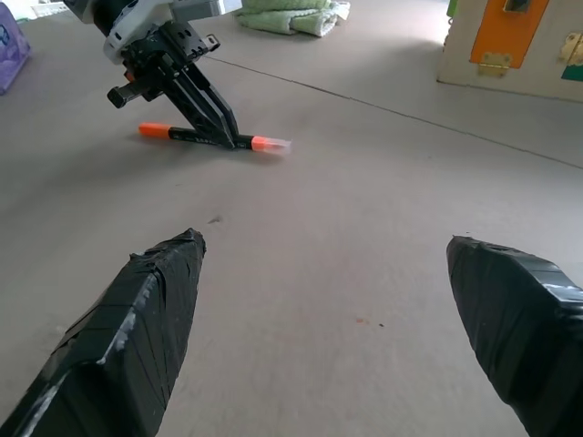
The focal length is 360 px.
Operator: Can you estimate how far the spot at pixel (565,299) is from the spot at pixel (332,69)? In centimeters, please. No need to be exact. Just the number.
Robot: 39
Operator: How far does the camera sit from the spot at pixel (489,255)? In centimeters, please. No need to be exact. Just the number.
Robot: 8
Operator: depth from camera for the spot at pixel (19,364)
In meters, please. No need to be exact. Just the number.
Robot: 0.18
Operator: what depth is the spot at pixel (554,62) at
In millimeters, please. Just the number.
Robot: 323
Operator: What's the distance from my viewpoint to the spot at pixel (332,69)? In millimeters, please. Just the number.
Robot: 405
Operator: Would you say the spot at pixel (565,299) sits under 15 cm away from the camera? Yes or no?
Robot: yes
